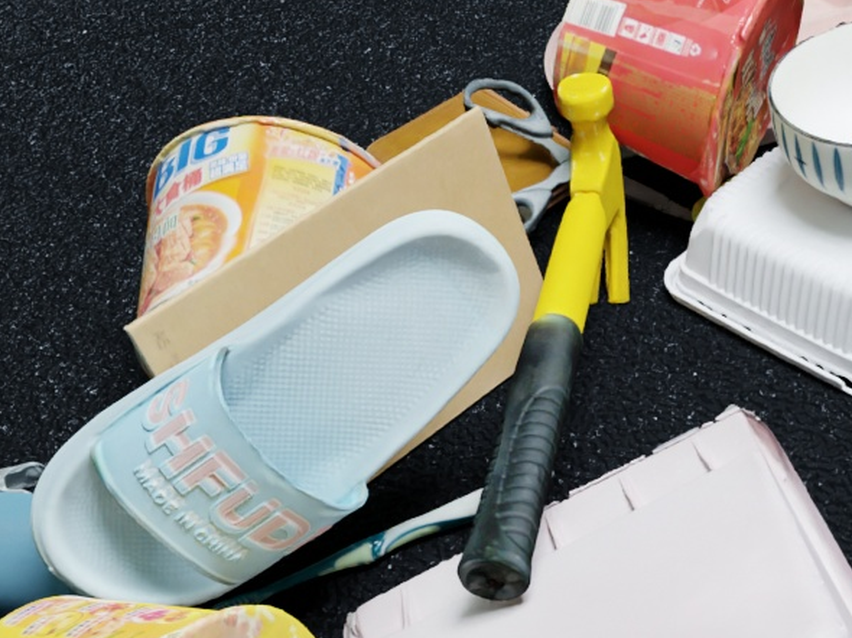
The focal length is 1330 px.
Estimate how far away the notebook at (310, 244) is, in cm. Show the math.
Opposite edges: (147, 373), (497, 149)
Real size across the line of sight ≈ 21.2 cm
Size in pixels = sqrt((497 - 147)^2 + (373 - 149)^2) = 416 px
Depth = focal length * real size / size in pixels = 1330 * 21.2 / 416 = 67.8 cm
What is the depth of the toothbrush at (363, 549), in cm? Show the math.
Opposite edges: (212, 607), (483, 492)
Real size across the line of sight ≈ 14.6 cm
Size in pixels = sqrt((483 - 212)^2 + (607 - 492)^2) = 294 px
Depth = focal length * real size / size in pixels = 1330 * 14.6 / 294 = 66.0 cm
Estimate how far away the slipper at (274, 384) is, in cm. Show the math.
Opposite edges: (56, 578), (517, 270)
Real size across the line of sight ≈ 24.7 cm
Size in pixels = sqrt((517 - 56)^2 + (578 - 270)^2) = 554 px
Depth = focal length * real size / size in pixels = 1330 * 24.7 / 554 = 59.3 cm
